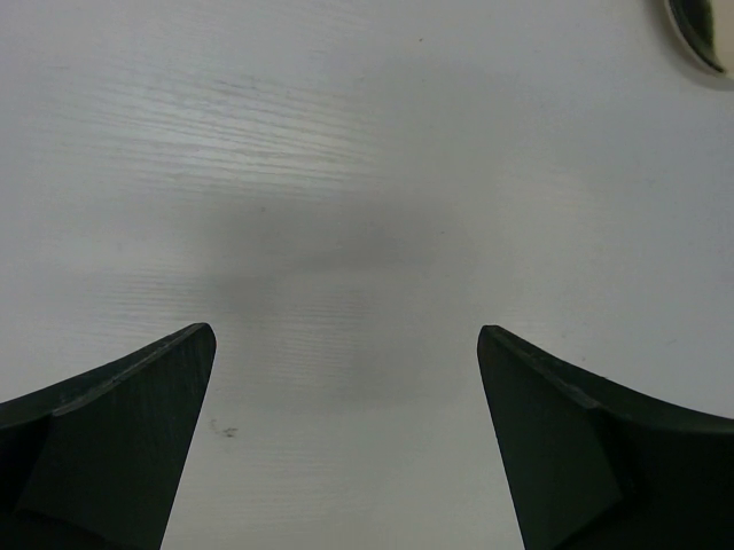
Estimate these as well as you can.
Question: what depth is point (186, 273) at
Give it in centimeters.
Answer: About 23.7 centimeters.

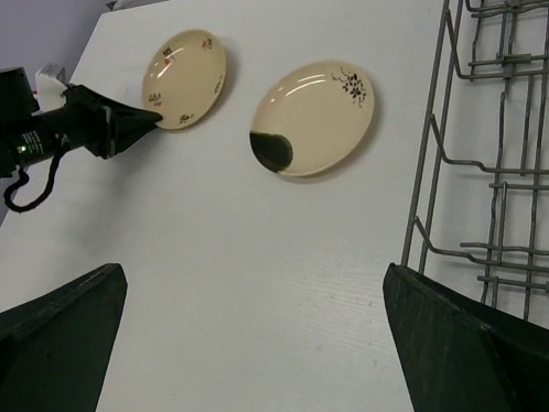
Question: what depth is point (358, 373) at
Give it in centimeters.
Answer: About 37.6 centimeters.

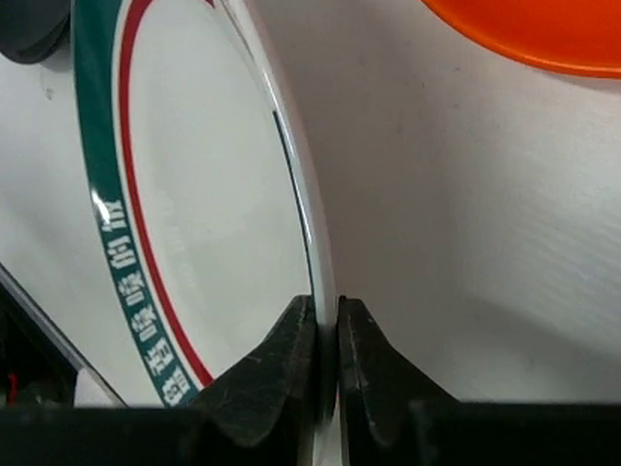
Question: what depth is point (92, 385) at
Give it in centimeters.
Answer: About 33.8 centimeters.

